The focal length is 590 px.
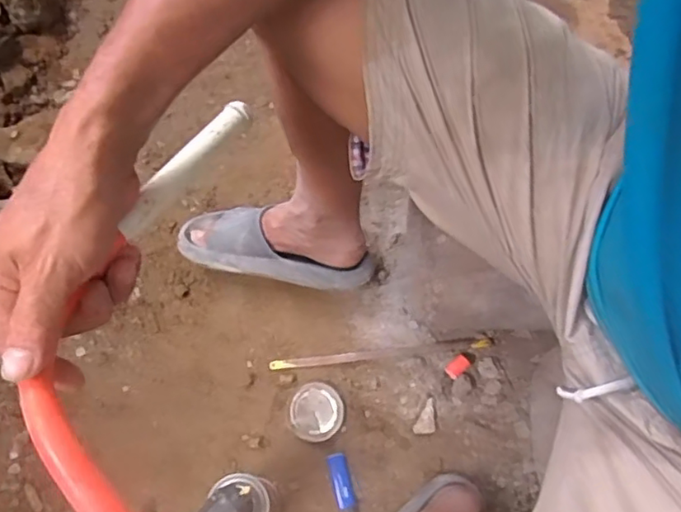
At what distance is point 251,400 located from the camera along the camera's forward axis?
0.81m

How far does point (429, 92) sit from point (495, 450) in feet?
1.80

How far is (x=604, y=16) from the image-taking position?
3.318 ft

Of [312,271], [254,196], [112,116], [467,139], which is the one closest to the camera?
[112,116]

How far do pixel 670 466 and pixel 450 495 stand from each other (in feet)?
1.16

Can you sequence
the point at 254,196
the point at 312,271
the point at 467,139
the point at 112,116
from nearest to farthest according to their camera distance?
the point at 112,116 < the point at 467,139 < the point at 312,271 < the point at 254,196

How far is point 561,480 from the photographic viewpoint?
49.1 cm

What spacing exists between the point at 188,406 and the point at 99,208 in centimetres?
55.1

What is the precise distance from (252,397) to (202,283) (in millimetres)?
188

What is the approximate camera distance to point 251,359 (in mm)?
832

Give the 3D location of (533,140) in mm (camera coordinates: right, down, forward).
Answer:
(148, -88, 455)

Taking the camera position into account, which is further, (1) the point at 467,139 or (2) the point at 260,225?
(2) the point at 260,225

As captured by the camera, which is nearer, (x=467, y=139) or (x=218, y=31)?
(x=218, y=31)

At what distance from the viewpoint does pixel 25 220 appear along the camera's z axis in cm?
31.5

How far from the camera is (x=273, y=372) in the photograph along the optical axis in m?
0.82

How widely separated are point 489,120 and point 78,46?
881mm

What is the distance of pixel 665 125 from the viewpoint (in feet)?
0.96

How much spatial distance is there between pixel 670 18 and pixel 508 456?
0.65 m

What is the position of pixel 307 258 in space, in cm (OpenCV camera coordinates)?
(-4.5, 0.4, 80.0)

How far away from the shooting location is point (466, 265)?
0.66 meters

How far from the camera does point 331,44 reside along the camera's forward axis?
1.351 ft

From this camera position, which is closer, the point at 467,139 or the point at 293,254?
the point at 467,139

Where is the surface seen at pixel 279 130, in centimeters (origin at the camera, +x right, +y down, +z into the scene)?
(-9.8, -20.1, 95.8)
